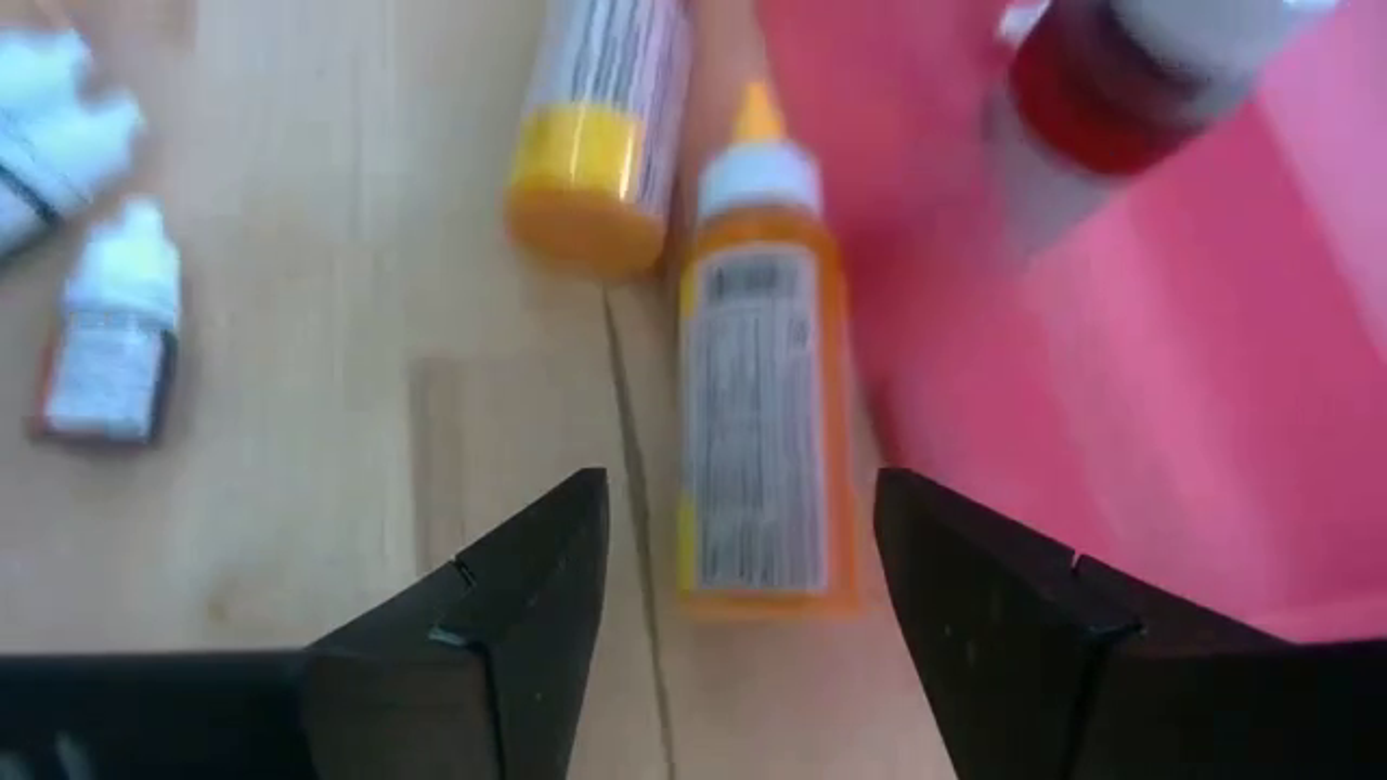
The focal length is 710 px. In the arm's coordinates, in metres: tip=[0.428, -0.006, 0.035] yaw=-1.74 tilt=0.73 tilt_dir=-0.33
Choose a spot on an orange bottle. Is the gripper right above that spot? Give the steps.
Orange bottle: pixel (757, 391)
Where the gripper would land: (743, 520)
Error right in the image: about 0.002 m
Error up in the image: about 0.023 m
Image right, in the arm's axes = (cos(yaw), sin(yaw)) = (cos(-1.74), sin(-1.74)) = (-0.168, -0.986)
Image up, in the arm's axes = (-sin(yaw), cos(yaw)) = (0.986, -0.168)
Move = error right * image right + error up * image up = 0.002 * (-0.168, -0.986) + 0.023 * (0.986, -0.168) = (0.022, -0.006) m
New position = tip + move = (0.428, -0.006) + (0.022, -0.006) = (0.450, -0.012) m
Distance to move = sqrt(0.022^2 + (-0.006)^2) = 0.023 m
Lined up (within 0.02 m)? 0.023 >= 0.02, so no
